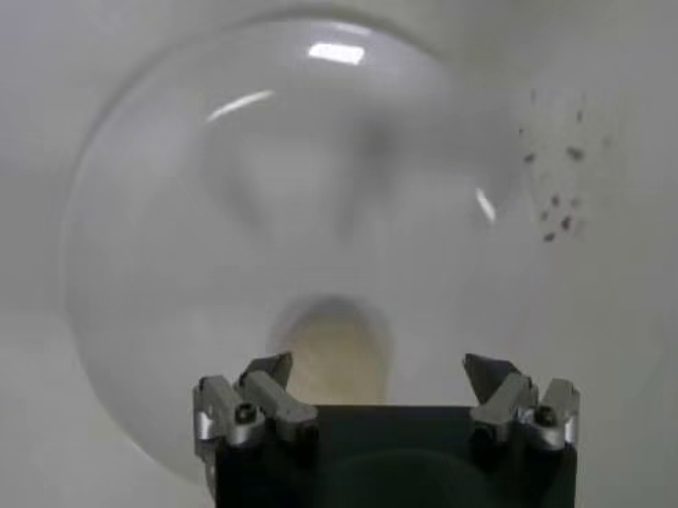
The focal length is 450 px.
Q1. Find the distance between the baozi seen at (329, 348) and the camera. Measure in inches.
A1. Approximately 12.7 in

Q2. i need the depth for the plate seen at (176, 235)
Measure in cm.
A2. Approximately 30.2 cm

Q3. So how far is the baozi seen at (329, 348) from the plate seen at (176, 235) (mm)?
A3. Approximately 130 mm

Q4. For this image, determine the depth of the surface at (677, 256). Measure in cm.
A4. Approximately 37.2 cm

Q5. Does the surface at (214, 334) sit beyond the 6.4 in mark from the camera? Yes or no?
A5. Yes

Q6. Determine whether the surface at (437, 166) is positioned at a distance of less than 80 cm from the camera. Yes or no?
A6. Yes

